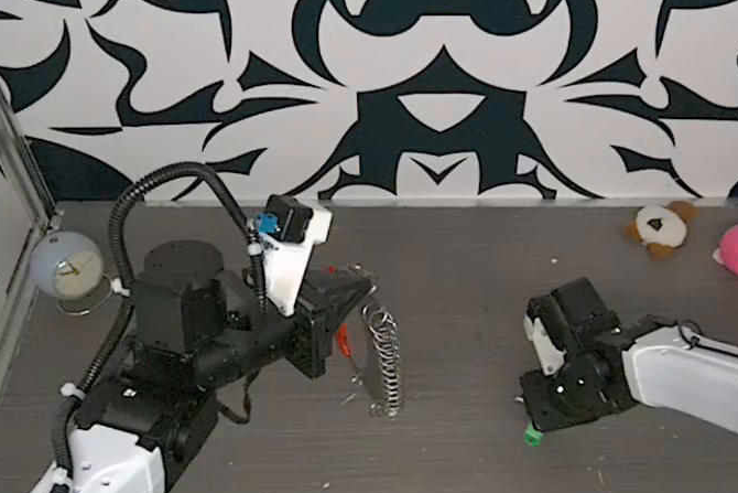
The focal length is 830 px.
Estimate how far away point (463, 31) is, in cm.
107.5
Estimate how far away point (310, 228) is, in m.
0.671
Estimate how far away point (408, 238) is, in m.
1.240
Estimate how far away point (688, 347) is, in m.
0.682
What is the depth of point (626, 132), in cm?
120.2
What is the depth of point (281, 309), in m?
0.690
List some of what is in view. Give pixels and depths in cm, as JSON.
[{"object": "brown white plush dog", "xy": [660, 231], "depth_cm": 118.3}]
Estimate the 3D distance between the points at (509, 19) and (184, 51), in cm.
42.3
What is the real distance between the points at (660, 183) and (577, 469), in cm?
51.9
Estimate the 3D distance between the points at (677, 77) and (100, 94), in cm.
78.9
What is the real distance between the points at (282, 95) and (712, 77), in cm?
58.6
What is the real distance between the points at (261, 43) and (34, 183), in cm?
42.0
